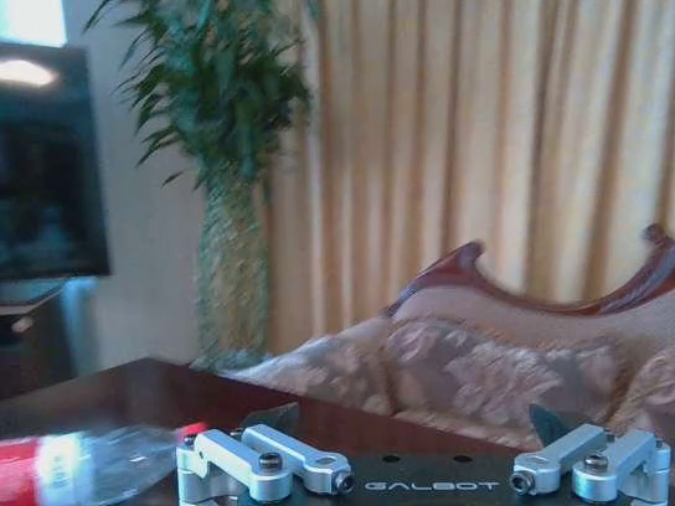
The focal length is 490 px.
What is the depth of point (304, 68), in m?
2.45
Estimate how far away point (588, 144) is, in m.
1.94
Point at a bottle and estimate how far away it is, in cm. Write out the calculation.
Pixel: (75, 469)
Endpoints: (97, 435), (106, 505)
Span in the image = √((106 − 97)² + (505 − 435)²) = 71 px
True span ≈ 5.3 cm
Distance from the camera = focal length × true span / span in the image = 490 × 5.3 / 71 = 36.6 cm
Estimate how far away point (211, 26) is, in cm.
174.3
